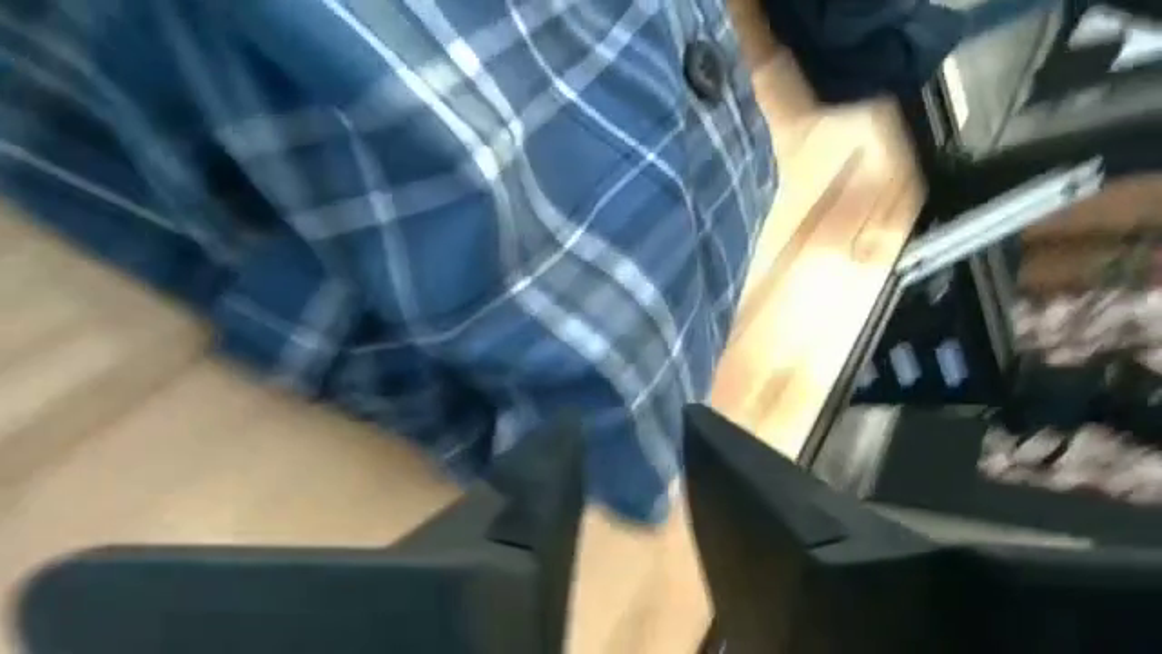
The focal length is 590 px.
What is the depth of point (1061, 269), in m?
2.674
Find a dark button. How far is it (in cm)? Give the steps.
Pixel: (703, 69)
Edges: (704, 40), (704, 100)
Size in the image = 100 - 40 = 60 px
Physical size ≈ 1.9 cm
Distance from the camera = focal length · physical size / size in the image = 590 · 1.9 / 60 = 18.7 cm
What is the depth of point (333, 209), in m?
0.120
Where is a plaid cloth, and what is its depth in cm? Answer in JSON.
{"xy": [429, 184], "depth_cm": 11.6}
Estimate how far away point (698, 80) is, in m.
0.175
